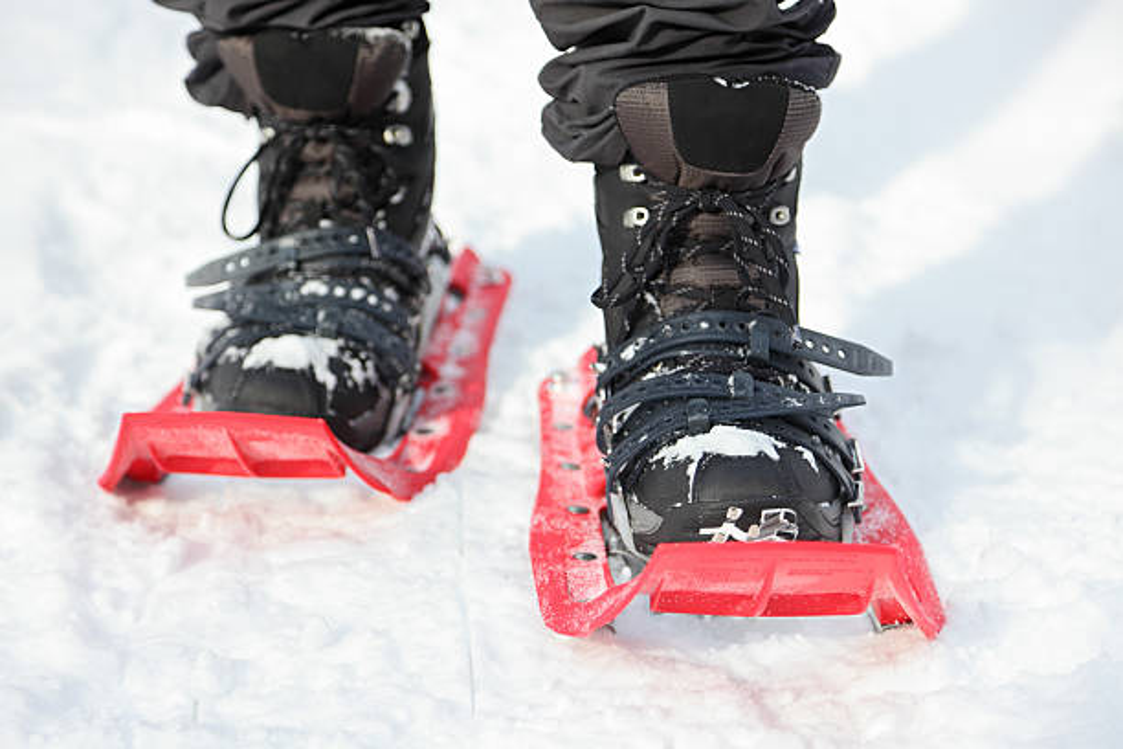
I'm about to grab the black hiking boot at (718,324). How wide is it? No need to be exact.
=> 127 mm
Which of these two is further from the camera: the red snowshoe at (707,568), the snowshoe deck at (312,437)?
=> The snowshoe deck, by depth.
